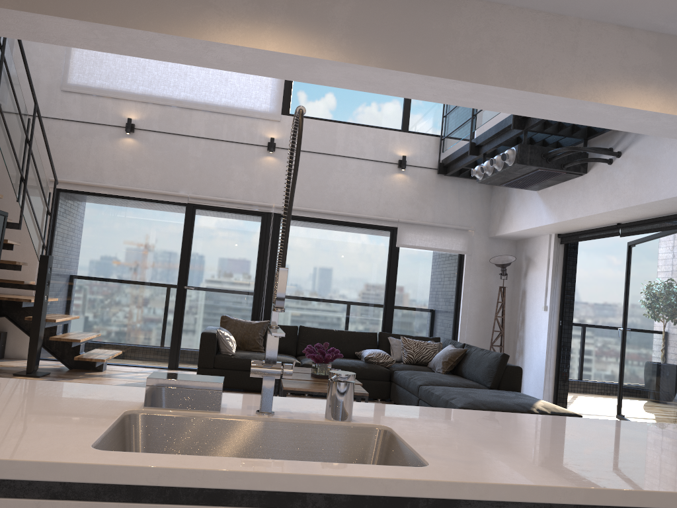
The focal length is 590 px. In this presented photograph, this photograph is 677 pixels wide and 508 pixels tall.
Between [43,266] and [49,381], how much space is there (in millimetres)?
4588

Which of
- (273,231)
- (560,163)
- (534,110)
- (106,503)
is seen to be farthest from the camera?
(273,231)

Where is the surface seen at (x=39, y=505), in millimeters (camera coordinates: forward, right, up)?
(1045, -532, -431)

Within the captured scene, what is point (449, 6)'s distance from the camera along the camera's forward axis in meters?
3.03

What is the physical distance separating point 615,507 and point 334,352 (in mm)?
3931

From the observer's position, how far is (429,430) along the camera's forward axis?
162 centimetres

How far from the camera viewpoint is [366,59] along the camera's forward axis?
295 centimetres

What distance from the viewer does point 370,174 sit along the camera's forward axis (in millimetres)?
7590

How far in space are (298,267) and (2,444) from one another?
20.9 ft

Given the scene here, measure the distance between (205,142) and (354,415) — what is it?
6.11 metres

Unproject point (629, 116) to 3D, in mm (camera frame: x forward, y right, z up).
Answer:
(3295, 1637, 826)

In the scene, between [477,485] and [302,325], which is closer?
[477,485]

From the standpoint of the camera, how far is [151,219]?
7.20 meters

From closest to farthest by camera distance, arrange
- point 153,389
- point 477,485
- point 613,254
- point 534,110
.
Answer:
point 477,485 → point 153,389 → point 534,110 → point 613,254

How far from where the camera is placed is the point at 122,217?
7.14 metres

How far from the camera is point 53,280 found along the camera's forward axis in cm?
698

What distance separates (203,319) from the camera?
7.25 metres

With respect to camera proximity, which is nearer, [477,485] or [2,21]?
[477,485]

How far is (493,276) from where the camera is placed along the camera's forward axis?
779 centimetres

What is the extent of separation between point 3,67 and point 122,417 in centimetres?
435

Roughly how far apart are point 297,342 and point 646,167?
4071 millimetres

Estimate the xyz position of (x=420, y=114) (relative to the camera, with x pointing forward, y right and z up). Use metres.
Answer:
(7.81, 1.09, 1.97)
